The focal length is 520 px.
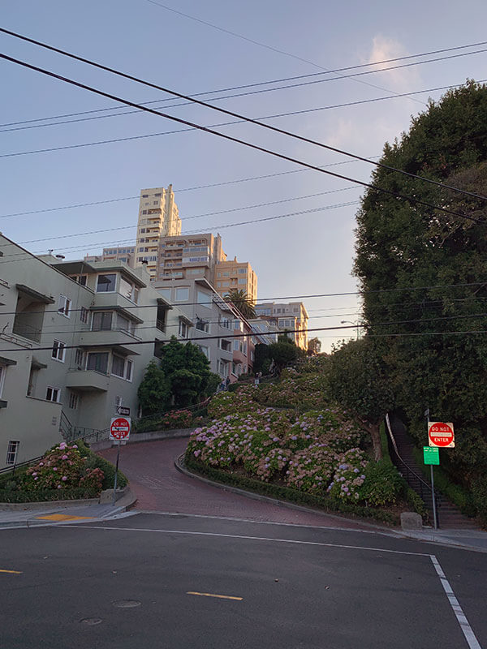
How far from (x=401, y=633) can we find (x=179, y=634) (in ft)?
8.34

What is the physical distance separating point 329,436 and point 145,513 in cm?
992

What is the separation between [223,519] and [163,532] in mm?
3976

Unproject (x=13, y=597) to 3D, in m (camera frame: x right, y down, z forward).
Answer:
(-2.99, 3.55, 6.73)

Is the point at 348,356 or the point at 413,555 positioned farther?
the point at 348,356

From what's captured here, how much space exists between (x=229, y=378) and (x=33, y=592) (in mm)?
51143

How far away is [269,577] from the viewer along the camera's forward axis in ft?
27.7

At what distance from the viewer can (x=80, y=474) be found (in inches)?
794

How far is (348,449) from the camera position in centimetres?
2331

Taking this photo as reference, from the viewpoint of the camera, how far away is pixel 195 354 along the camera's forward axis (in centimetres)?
4250

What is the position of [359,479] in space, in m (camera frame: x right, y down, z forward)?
(4.23, 5.69, 18.95)

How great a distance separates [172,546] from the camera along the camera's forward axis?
36.7ft

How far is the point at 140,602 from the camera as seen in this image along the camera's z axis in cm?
664

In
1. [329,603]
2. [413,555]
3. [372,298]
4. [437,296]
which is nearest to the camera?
[329,603]

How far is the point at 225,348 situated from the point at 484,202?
1705 inches

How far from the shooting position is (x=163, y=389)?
40.2 meters

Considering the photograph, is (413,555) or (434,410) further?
(434,410)

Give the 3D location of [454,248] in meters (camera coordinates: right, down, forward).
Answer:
(7.78, -2.79, 19.06)

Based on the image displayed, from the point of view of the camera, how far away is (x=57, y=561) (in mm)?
9219

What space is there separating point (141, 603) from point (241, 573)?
2.48 meters

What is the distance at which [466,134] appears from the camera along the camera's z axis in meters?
19.0

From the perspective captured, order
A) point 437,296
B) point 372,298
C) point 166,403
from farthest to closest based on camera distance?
point 166,403 > point 372,298 > point 437,296

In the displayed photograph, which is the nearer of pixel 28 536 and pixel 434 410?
pixel 28 536
